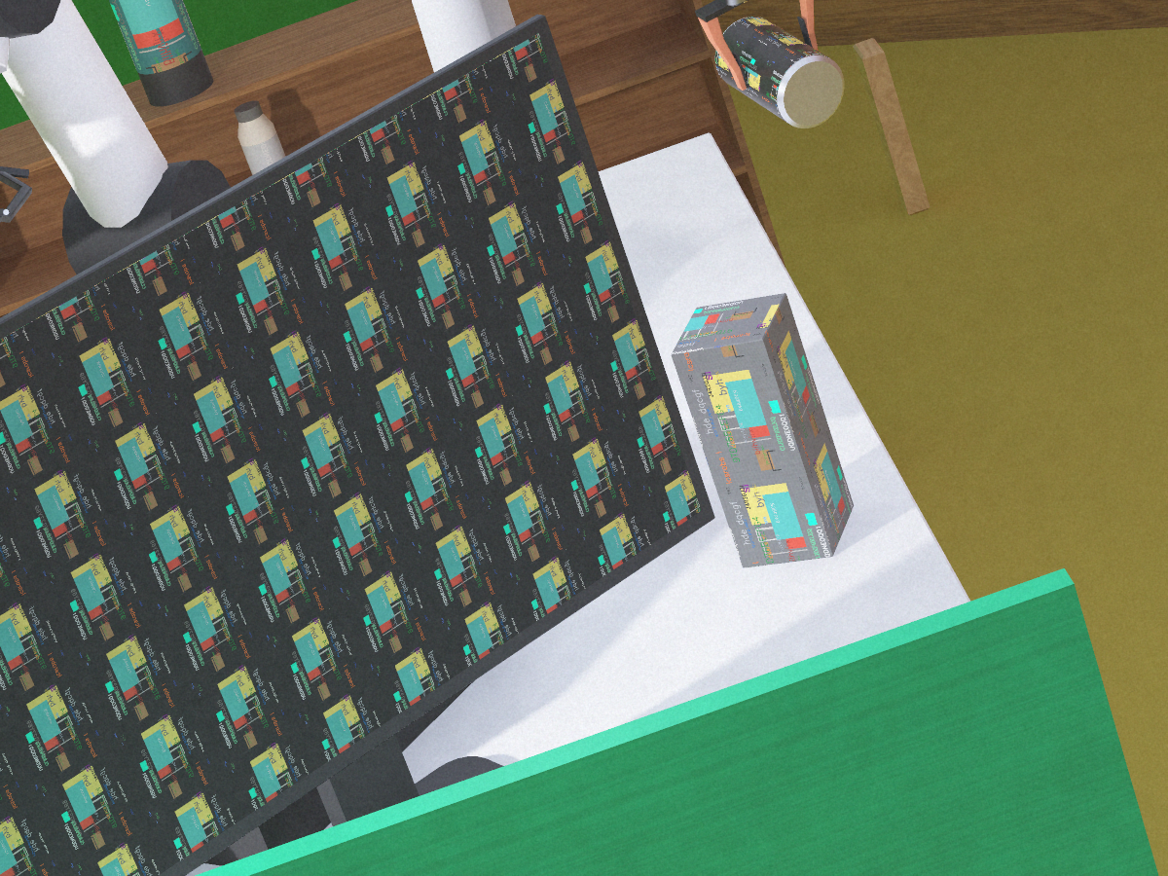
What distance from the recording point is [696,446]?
270.0 centimetres

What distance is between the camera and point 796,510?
2.456 meters

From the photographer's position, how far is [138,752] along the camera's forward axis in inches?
83.00

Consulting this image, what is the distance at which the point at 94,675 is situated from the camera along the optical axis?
2.080 metres

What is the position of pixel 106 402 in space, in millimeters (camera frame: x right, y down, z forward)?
(-287, -21, 2052)

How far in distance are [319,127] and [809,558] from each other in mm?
1623

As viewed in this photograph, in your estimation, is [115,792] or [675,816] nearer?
[675,816]

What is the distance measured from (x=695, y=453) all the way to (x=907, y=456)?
146.7 cm

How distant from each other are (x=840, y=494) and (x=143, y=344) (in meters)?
0.641

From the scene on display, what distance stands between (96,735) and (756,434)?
1.888 feet

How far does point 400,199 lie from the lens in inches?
84.69

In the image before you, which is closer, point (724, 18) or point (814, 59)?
point (814, 59)

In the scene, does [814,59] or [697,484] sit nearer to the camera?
[697,484]

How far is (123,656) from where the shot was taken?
2.090 metres

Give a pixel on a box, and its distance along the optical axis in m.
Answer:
(763,430), 2.430 m

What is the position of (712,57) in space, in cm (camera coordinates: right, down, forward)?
(14.5, -42.8, 384.0)

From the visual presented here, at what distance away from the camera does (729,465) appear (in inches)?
96.59

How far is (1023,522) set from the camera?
3.891 metres
